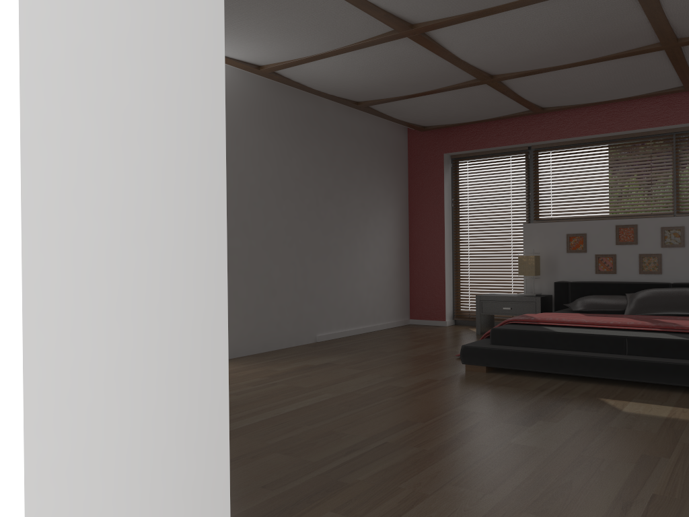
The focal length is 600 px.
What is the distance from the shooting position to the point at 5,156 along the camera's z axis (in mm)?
444

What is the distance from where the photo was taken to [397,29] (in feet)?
13.1

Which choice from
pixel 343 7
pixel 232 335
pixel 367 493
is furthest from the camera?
pixel 232 335

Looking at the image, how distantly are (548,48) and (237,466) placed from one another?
3.54 m

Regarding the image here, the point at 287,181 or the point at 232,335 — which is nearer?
the point at 232,335

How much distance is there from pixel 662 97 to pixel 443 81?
7.80 feet

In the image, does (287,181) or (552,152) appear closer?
(287,181)

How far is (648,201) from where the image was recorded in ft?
20.2

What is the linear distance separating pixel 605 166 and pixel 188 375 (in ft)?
21.6

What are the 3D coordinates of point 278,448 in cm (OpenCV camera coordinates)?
(-29, 84, 263)

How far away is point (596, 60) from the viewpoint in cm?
466

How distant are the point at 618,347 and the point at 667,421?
3.18 feet

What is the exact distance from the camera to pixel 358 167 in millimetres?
6645

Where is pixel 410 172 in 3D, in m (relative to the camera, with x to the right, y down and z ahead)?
(0.83, -1.08, 7.54)

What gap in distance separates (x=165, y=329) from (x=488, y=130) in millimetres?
6832

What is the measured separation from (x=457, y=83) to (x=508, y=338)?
7.72 ft

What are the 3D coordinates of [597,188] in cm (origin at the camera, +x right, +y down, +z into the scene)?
(274, -75, 646)

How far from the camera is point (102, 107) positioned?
0.48 m

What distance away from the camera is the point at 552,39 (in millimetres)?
4088

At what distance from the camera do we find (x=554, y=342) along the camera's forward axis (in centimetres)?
415

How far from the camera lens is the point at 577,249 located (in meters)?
6.26

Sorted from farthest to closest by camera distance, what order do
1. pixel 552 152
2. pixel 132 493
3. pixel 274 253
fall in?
pixel 552 152 > pixel 274 253 > pixel 132 493

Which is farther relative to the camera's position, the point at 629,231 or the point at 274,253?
the point at 629,231
